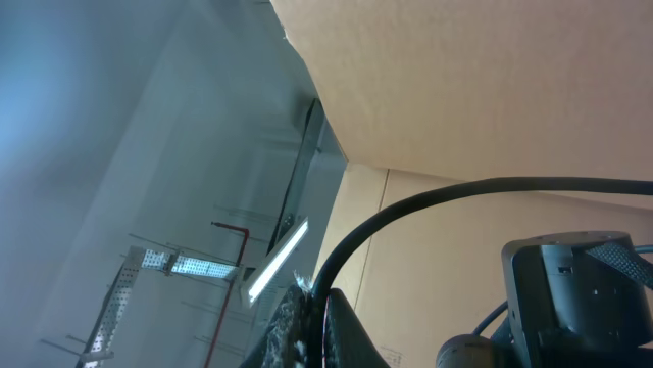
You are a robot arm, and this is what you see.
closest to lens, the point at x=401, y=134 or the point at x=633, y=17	the point at x=633, y=17
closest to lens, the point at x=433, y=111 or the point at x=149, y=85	the point at x=433, y=111
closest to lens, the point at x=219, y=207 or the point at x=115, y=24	the point at x=115, y=24
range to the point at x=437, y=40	44.4 cm
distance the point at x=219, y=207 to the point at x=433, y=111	267.3 cm
